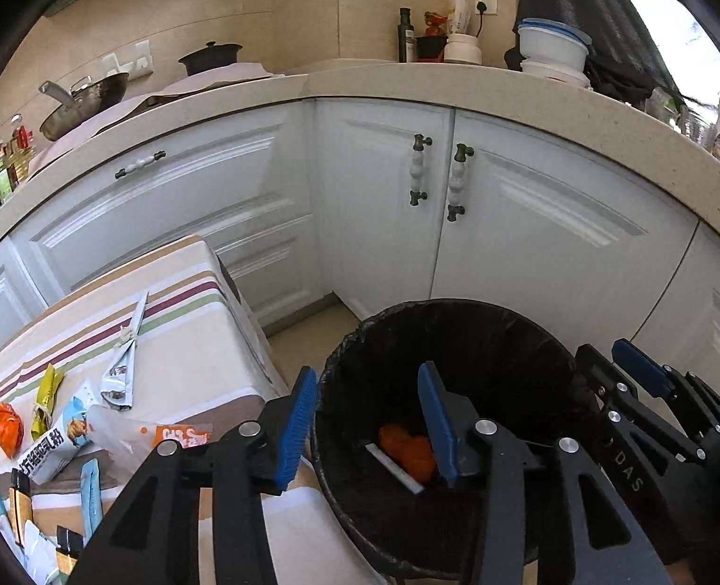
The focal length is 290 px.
[request] What is the distance between the camera and pixel 242,352? [inches] A rough figure will do. Don't use digits.
[reply] seven inches
[request] What's the camera depth reading for pixel 209,284? [inches] A rough figure will do. Don't use digits.
[reply] nine inches
[request] Compared with pixel 187,373, is pixel 446,220 closer to the camera? (Y/N)
[reply] N
